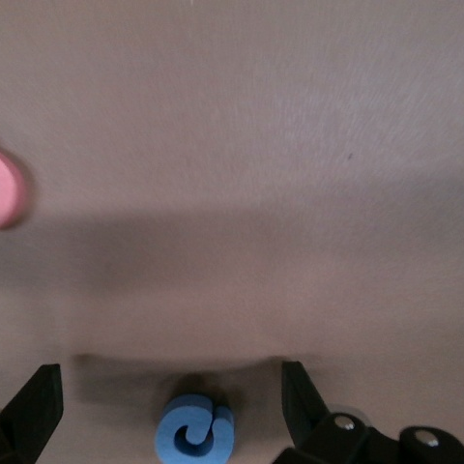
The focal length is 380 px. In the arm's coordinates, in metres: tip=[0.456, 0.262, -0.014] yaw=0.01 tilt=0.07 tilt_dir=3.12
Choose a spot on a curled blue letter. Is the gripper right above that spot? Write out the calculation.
Curled blue letter: at (194, 433)
Spot straight below the gripper: (171, 369)
Gap right in the picture ≈ 0.012 m
Gap up in the picture ≈ -0.016 m
Picture right, in the arm's axes = (cos(yaw), sin(yaw)) = (cos(0.01), sin(0.01)) = (1.000, 0.010)
Picture up, in the arm's axes = (-sin(yaw), cos(yaw)) = (-0.010, 1.000)
Move = gap right × picture right + gap up × picture up = 0.012 × (1.000, 0.010) + (-0.016) × (-0.010, 1.000) = (0.012, -0.016) m
Target = tip + move = (0.456, 0.262) + (0.012, -0.016) = (0.468, 0.246) m
Length of the move = √(0.012² + (-0.016)²) = 0.02000 m
Lined up (within 0.02 m)? 0.02000 ≥ 0.02, so no
